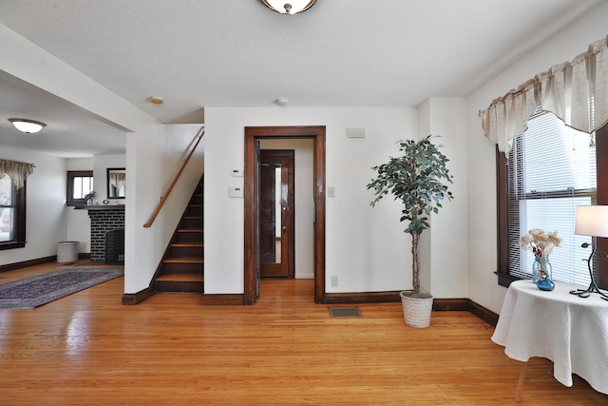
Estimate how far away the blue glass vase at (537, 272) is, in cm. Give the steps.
Edges: (535, 256), (535, 283)
True span ≈ 17.2 cm
Span in pixels = 283 - 256 = 27 px
Focal length ≈ 280 px
Distance = focal length * true span / span in pixels = 280 * 17.2 / 27 = 178.4 cm
